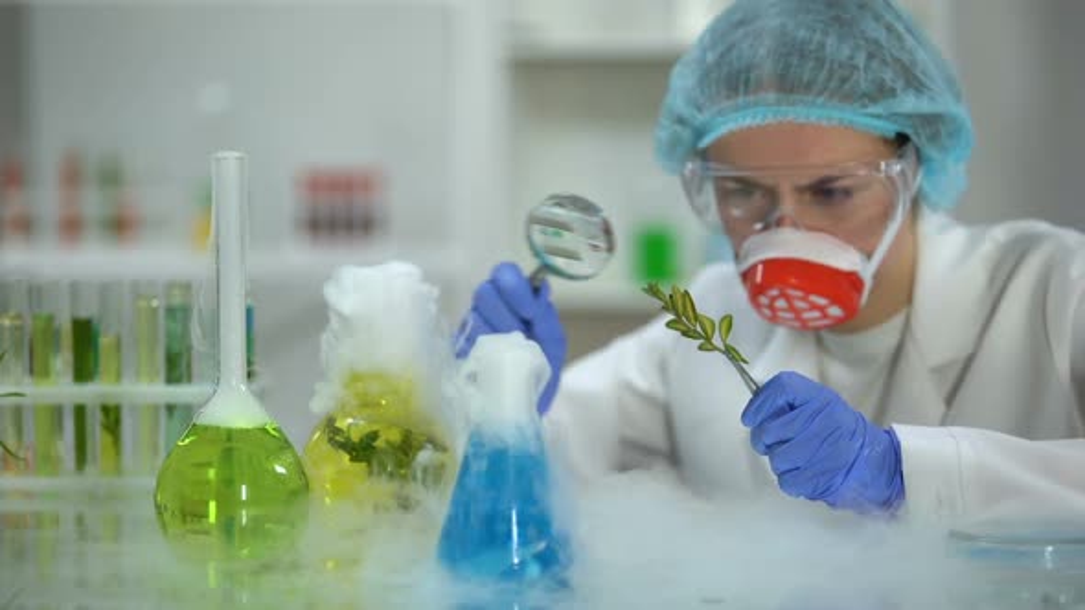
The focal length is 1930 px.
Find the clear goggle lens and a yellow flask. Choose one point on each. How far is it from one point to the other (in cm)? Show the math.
Clear goggle lens: pixel (802, 195), depth: about 134.7 cm
Yellow flask: pixel (377, 465), depth: about 110.9 cm
Gap in the image plane: about 32.3 cm
Depth gap = 134.7 - 110.9 = 23.8 cm
Total distance = sqrt(gap in the image plane^2 + depth gap^2) = sqrt(32.3^2 + 23.8^2) = 40.1 cm
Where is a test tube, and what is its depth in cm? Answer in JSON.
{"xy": [46, 375], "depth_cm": 117.7}
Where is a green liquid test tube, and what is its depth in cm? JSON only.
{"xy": [148, 375], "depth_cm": 118.3}
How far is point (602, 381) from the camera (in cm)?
156.1
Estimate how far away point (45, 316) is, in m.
1.179
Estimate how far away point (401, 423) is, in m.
1.112
